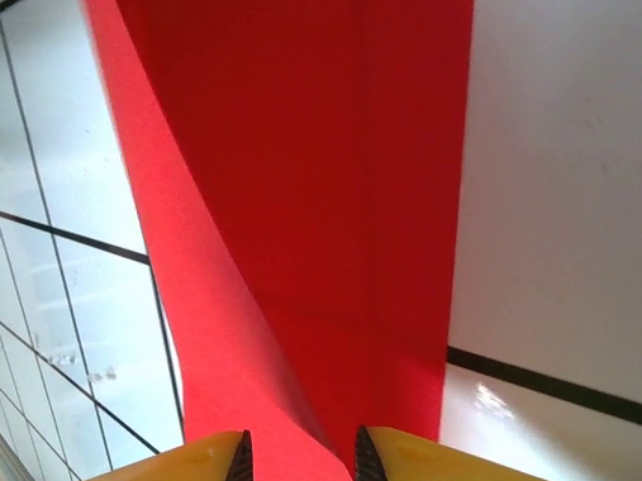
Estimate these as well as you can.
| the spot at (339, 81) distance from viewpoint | 10.2 centimetres |
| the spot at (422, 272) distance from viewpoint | 10.0 centimetres |
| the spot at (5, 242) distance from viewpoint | 31.2 centimetres |
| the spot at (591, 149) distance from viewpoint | 7.5 centimetres |
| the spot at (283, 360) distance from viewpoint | 14.0 centimetres |
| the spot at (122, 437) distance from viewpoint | 25.5 centimetres |
